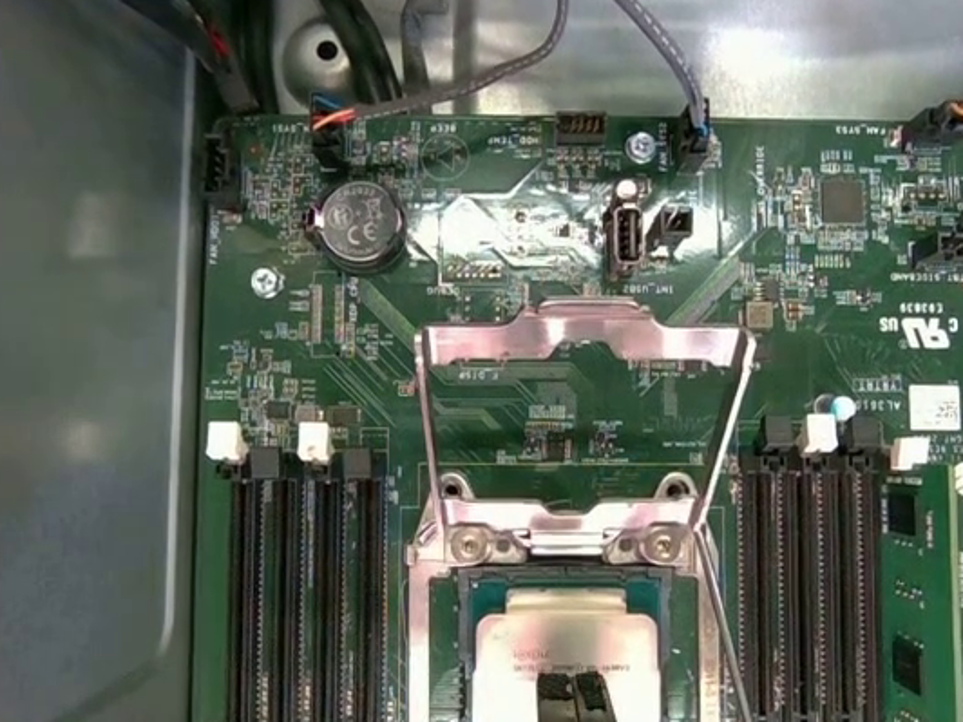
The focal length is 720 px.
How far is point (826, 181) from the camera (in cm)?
18.3
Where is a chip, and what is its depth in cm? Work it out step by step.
Position in the image: (842, 196)
Endpoints: (842, 178), (842, 223)
Span in pixels = 223 - 178 = 45 px
Actual span ≈ 1.2 cm
Distance from the camera = focal length * actual span / span in pixels = 720 * 1.2 / 45 = 19.2 cm
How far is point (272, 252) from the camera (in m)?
0.180
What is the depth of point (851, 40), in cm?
20.1
